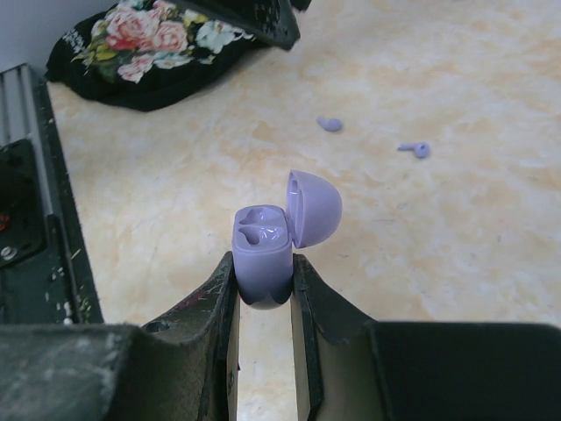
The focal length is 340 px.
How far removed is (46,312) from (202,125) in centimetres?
27.4

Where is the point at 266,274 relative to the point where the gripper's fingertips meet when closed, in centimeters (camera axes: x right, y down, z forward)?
(-0.1, 0.0, -3.7)

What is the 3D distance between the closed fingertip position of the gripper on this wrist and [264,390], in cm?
17.9

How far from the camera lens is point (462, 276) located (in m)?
0.302

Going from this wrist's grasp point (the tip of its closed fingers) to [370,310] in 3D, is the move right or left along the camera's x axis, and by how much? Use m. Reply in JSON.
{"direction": "right", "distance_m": 0.082}

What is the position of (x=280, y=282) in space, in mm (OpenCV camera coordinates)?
(0, 23, 115)

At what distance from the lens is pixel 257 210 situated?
0.130 meters

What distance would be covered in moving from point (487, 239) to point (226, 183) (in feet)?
0.894

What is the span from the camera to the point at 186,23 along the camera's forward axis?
502mm

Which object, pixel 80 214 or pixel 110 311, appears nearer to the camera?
pixel 110 311

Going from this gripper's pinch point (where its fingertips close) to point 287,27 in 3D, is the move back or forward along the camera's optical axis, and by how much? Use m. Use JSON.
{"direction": "forward", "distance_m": 0.027}

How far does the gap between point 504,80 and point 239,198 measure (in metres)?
0.354

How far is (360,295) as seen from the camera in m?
0.307

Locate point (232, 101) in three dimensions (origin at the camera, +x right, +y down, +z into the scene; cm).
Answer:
(-6.5, -15.2, 46.6)

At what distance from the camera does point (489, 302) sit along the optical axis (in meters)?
0.288

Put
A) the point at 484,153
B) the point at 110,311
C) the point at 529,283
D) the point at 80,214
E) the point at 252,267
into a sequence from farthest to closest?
the point at 80,214
the point at 484,153
the point at 110,311
the point at 529,283
the point at 252,267

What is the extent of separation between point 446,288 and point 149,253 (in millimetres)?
291

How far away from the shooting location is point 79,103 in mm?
515

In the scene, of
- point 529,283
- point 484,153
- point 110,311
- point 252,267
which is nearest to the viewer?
point 252,267

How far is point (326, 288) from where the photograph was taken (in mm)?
102

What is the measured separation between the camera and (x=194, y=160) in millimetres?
421

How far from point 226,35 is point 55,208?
32.4cm

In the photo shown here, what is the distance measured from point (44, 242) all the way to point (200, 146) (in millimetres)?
207

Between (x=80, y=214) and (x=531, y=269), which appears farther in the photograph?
(x=80, y=214)

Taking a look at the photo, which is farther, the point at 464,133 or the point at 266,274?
the point at 464,133

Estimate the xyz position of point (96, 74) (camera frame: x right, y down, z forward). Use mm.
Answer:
(-254, -191, 471)

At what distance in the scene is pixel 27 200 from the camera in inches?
16.16
